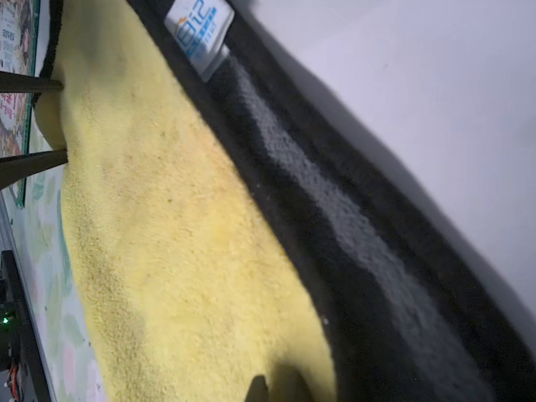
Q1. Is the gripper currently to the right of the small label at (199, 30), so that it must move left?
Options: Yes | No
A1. Yes

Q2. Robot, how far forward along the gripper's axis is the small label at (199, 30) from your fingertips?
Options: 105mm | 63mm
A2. 63mm

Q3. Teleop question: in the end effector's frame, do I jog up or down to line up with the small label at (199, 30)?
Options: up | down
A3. up

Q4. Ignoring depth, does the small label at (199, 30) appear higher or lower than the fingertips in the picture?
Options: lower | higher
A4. higher

